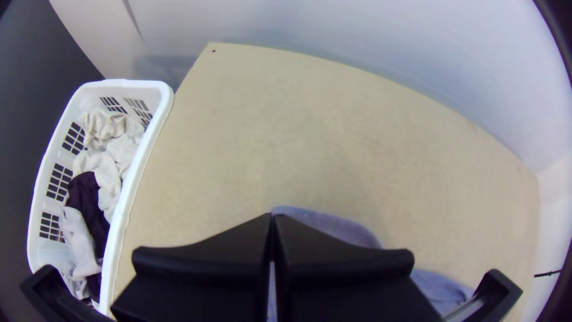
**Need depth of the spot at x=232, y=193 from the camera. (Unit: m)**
roughly 0.250m

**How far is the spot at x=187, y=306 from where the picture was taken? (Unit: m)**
roughly 0.032m

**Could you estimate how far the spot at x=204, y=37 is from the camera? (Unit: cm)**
roughly 48.5cm

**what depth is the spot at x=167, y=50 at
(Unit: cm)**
roughly 56.4cm

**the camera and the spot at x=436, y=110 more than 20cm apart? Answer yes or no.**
yes

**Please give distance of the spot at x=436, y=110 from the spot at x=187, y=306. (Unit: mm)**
roughly 456mm

